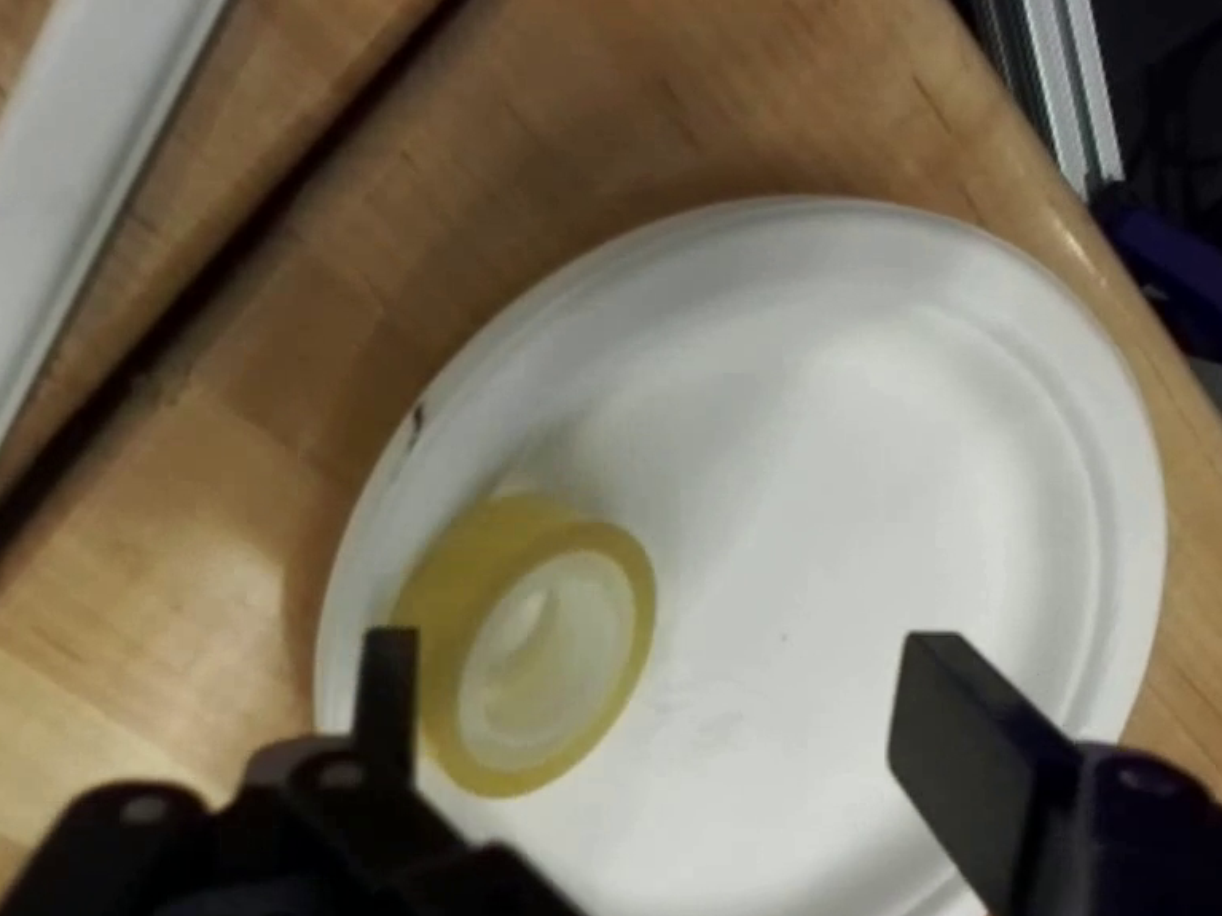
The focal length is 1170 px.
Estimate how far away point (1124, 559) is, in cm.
20.7
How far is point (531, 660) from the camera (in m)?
0.20
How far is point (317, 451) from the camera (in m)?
0.19
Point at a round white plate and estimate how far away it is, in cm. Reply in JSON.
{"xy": [802, 383], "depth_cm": 19.1}
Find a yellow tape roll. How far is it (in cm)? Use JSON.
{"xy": [524, 602], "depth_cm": 18.8}
